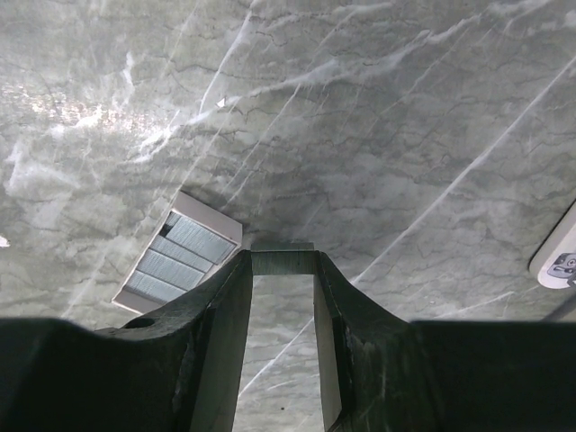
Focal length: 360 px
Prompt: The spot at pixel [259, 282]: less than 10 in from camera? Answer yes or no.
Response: Yes.

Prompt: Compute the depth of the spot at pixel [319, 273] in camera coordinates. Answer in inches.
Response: Approx. 4.5 in.

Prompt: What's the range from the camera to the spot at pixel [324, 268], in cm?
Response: Approx. 11.9 cm.

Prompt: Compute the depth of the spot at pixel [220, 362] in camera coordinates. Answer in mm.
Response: Approx. 88 mm.

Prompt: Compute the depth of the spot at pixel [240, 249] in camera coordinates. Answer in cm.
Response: Approx. 15.5 cm.

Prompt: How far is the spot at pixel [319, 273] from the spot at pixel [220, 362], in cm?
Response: Approx. 4.2 cm.

